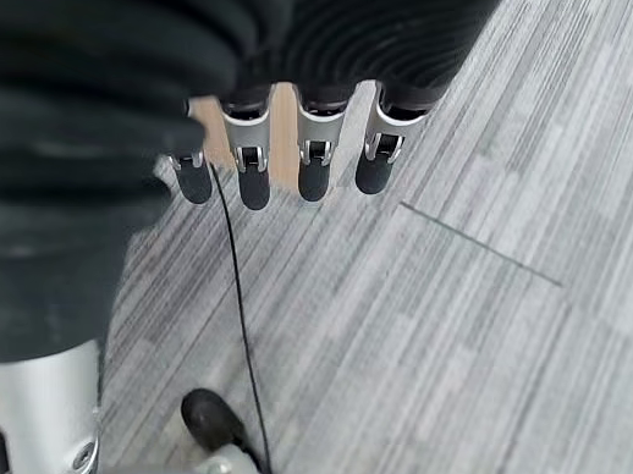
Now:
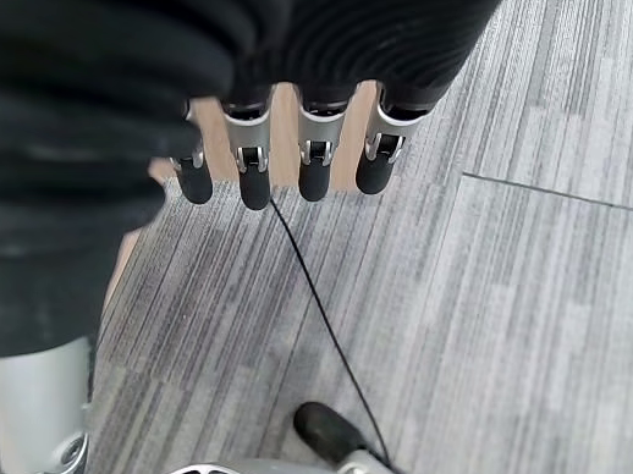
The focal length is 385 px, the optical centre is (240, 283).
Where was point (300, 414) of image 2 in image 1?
[189, 399]
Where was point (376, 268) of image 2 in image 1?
[299, 272]
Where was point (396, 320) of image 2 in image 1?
[304, 327]
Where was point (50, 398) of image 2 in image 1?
on the gripper
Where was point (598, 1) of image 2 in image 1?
[566, 70]
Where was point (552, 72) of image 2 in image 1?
[506, 127]
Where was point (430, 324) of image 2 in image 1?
[335, 337]
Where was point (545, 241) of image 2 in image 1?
[455, 283]
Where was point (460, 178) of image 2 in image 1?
[396, 206]
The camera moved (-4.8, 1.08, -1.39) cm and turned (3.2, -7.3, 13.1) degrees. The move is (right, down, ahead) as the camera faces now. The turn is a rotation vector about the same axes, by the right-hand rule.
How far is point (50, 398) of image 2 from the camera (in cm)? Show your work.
Match in image 1: it moves with the camera, so can't triangulate
Depth: about 6.6 cm
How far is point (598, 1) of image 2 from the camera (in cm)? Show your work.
Match in image 1: (566, 70)
Lens distortion: too large to triangulate
Depth: about 67.8 cm
